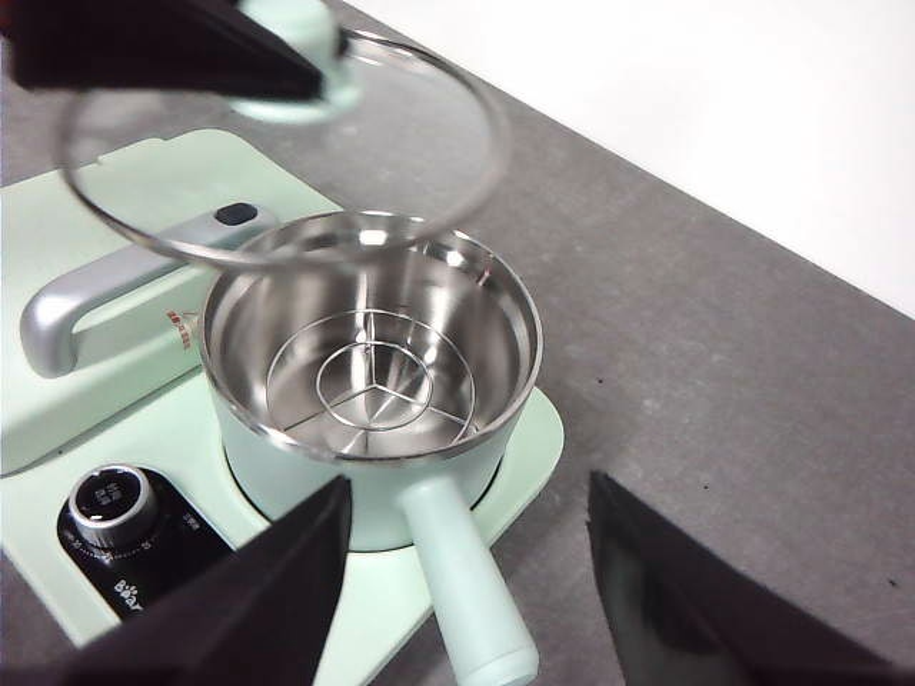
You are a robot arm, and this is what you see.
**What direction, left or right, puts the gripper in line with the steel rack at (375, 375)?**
left

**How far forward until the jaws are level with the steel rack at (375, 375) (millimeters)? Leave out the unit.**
223

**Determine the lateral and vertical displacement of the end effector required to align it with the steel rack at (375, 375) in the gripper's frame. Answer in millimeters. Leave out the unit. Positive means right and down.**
[-53, 75]

